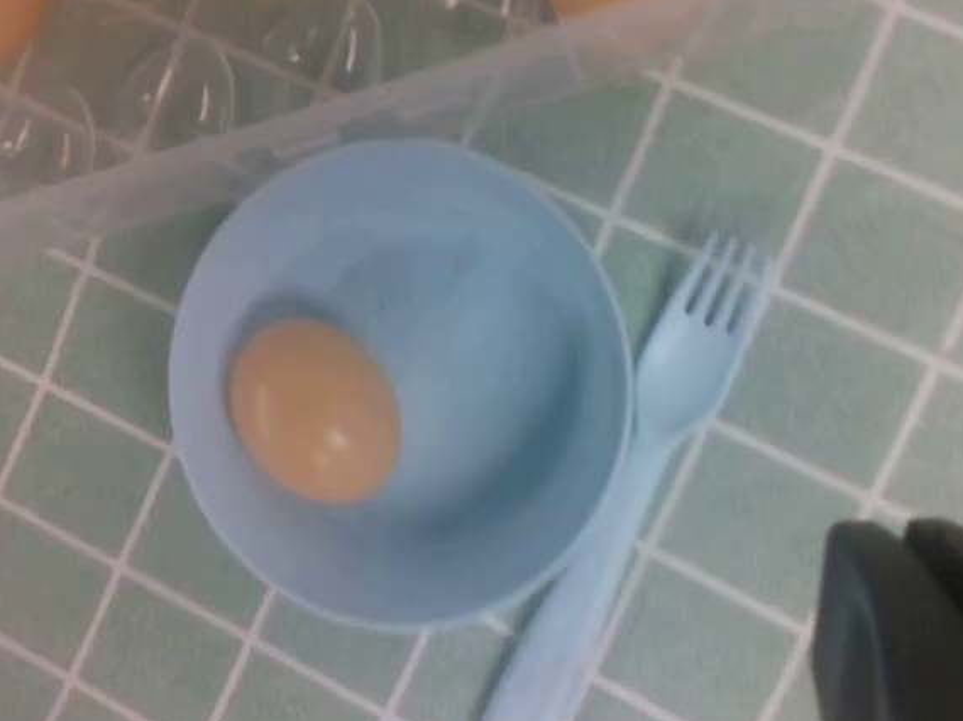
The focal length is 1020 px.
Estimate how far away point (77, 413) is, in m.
0.323
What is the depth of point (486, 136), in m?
0.298
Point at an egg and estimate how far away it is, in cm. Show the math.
Position in the image: (315, 408)
Edge pixels: (259, 332), (373, 492)
Apparent size = sqrt((373 - 259)^2 + (492 - 332)^2) = 196 px
True size ≈ 5.4 cm
Distance from the camera = focal length * true size / apparent size = 1020 * 5.4 / 196 = 28.1 cm
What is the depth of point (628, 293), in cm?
29.1
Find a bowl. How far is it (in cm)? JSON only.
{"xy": [498, 290], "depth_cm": 29.6}
